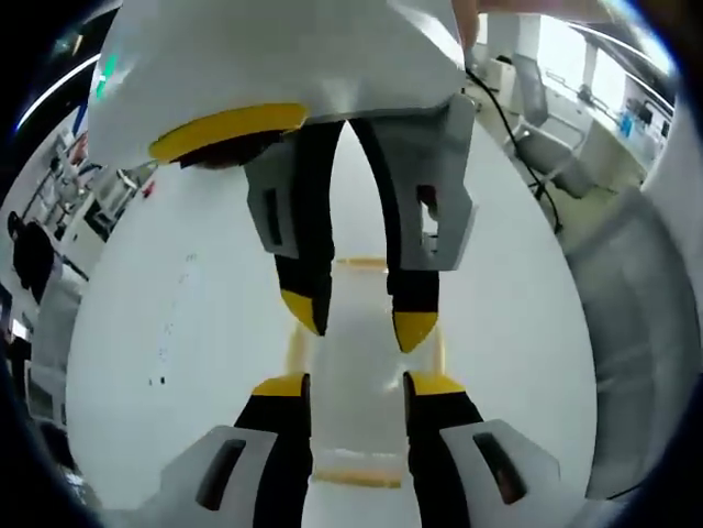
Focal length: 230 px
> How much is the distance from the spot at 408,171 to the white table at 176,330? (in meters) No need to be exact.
0.37
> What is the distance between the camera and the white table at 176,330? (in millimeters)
261
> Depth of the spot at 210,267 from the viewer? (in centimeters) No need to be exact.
32
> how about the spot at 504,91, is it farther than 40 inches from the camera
yep
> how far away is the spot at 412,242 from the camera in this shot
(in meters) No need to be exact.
0.08
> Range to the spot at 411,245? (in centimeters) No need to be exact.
8
